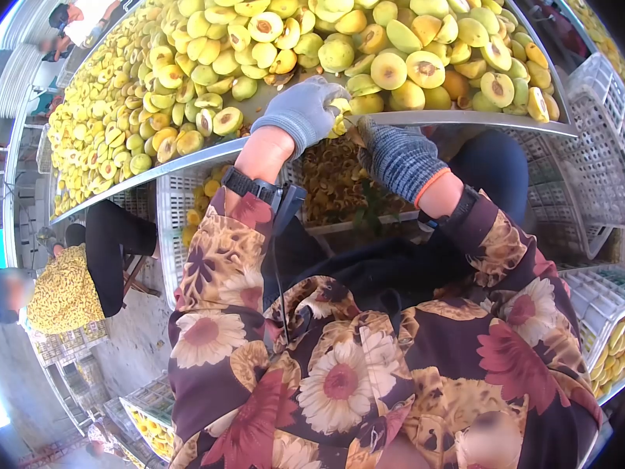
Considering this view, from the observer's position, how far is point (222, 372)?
0.18 meters

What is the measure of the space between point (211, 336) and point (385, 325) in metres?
0.17

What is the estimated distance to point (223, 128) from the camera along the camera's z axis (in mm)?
404

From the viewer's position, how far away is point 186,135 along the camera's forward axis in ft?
1.40

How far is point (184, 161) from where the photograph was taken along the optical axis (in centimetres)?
41.9

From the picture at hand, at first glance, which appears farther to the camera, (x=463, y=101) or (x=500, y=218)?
(x=463, y=101)

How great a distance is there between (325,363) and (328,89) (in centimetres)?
30.3

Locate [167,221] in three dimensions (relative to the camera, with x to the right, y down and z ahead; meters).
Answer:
(-0.480, -0.046, 0.693)

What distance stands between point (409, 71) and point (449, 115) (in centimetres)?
9.0

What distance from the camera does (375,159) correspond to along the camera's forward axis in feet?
0.92

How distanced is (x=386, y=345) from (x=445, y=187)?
17.9 centimetres

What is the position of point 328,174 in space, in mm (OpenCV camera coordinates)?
(46, -170, 664)

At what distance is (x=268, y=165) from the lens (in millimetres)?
241

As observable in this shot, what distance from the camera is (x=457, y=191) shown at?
23.4cm

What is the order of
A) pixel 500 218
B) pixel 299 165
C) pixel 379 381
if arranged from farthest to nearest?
1. pixel 299 165
2. pixel 500 218
3. pixel 379 381

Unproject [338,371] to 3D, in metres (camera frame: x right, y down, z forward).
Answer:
(0.024, 0.122, 0.188)

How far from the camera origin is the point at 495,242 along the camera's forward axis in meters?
0.22

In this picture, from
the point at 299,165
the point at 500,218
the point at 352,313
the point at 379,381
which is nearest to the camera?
the point at 379,381

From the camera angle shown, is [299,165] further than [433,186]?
Yes

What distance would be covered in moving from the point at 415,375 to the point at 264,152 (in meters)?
0.25

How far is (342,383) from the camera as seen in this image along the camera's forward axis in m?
0.18

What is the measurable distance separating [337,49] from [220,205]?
31.6 cm

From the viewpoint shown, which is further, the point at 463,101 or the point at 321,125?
the point at 463,101
